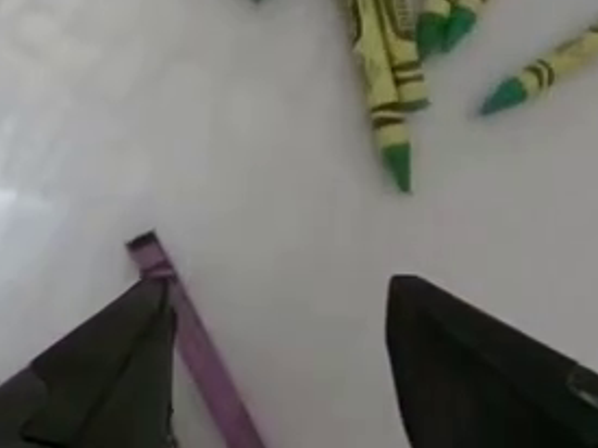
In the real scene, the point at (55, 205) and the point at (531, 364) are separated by 4.9 in, point to point.
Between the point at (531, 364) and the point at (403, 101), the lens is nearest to the point at (531, 364).
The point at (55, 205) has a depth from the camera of 6.6 in.
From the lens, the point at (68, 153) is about 6.7 in away.
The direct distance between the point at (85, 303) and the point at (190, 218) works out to 1.3 in.
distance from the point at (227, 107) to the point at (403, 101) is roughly 2.0 in
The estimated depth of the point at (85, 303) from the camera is 6.5 in.
